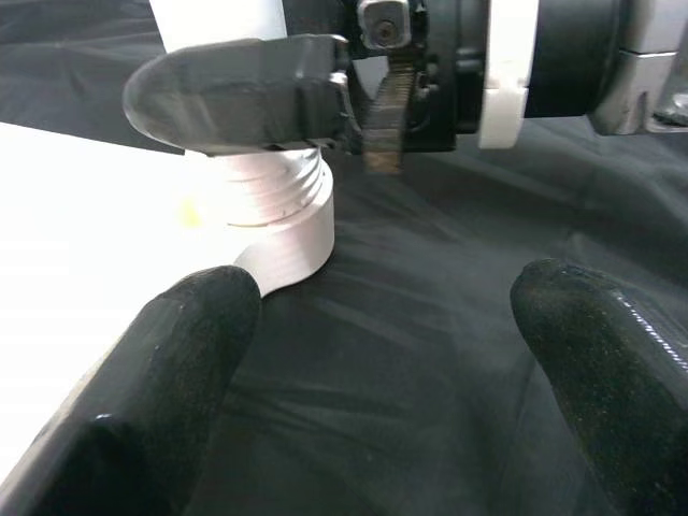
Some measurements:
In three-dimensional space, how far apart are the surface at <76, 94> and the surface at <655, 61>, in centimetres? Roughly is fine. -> about 28 centimetres
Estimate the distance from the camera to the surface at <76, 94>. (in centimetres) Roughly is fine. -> about 26 centimetres
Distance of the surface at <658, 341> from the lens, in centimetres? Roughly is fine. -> about 6 centimetres
